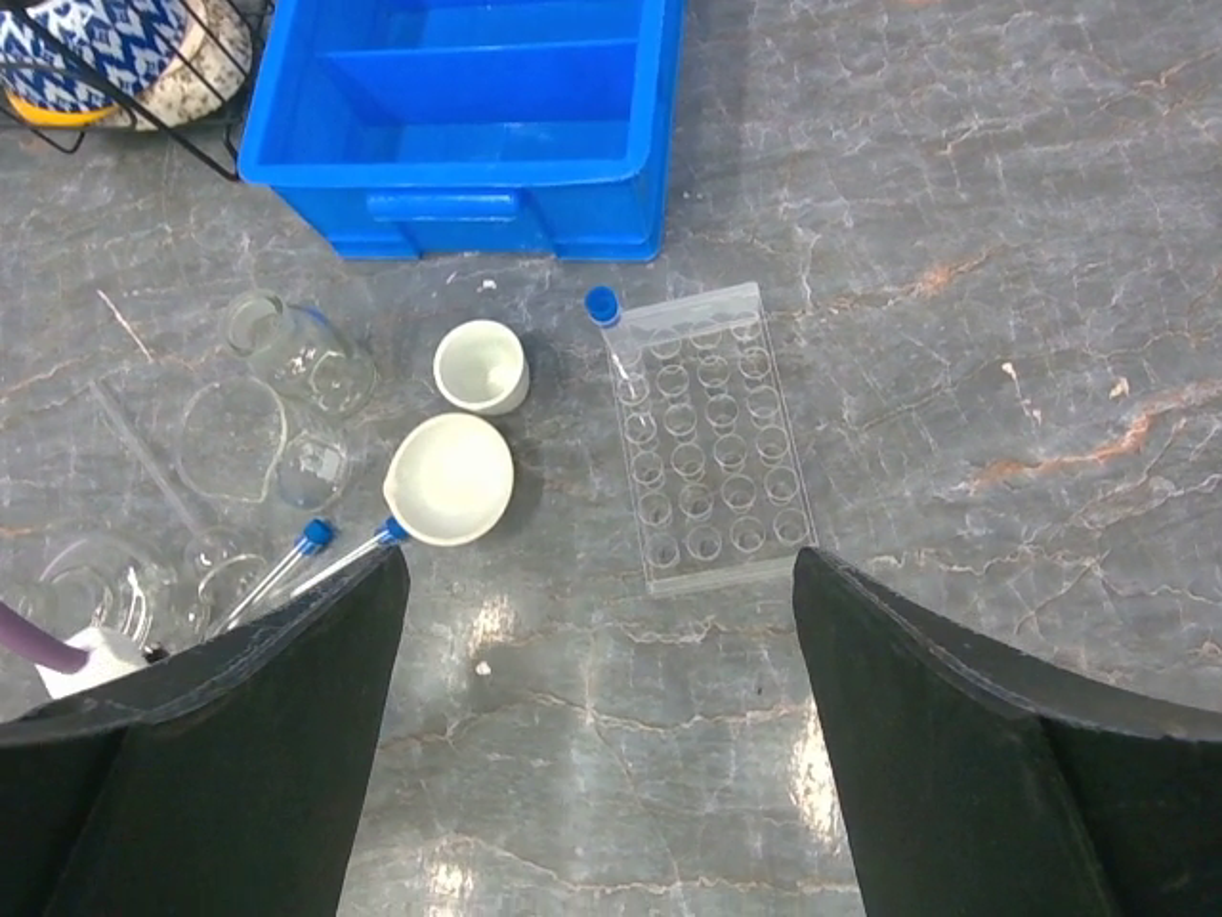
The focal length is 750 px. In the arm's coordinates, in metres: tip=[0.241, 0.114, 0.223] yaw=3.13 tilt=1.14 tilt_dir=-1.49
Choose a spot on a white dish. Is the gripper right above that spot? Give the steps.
White dish: at (447, 488)
Going straight down, the gripper lands at: (690, 622)
Error right in the picture ≈ -0.116 m
Error up in the picture ≈ 0.066 m
Picture right, in the arm's axes = (cos(yaw), sin(yaw)) = (cos(3.13), sin(3.13)) = (-1.000, 0.012)
Picture up, in the arm's axes = (-sin(yaw), cos(yaw)) = (-0.012, -1.000)
Move = error right · picture right + error up · picture up = -0.116 · (-1.000, 0.012) + 0.066 · (-0.012, -1.000) = (0.115, -0.067) m
Goal = tip + move = (0.241, 0.114) + (0.115, -0.067) = (0.356, 0.047) m
Length of the move = √(0.115² + (-0.067)²) = 0.133 m
Lined up (within 0.02 m)? 0.133 ≥ 0.02, so no
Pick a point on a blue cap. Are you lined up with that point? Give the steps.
Blue cap: at (600, 300)
Going straight down, the gripper lands at: (690, 622)
Error right in the picture ≈ -0.024 m
Error up in the picture ≈ 0.122 m
Picture right, in the arm's axes = (cos(yaw), sin(yaw)) = (cos(3.13), sin(3.13)) = (-1.000, 0.012)
Picture up, in the arm's axes = (-sin(yaw), cos(yaw)) = (-0.012, -1.000)
Move = error right · picture right + error up · picture up = -0.024 · (-1.000, 0.012) + 0.122 · (-0.012, -1.000) = (0.023, -0.122) m
Goal = tip + move = (0.241, 0.114) + (0.023, -0.122) = (0.264, -0.008) m
Length of the move = √(0.023² + (-0.122)²) = 0.124 m
Lined up (within 0.02 m)? 0.124 ≥ 0.02, so no
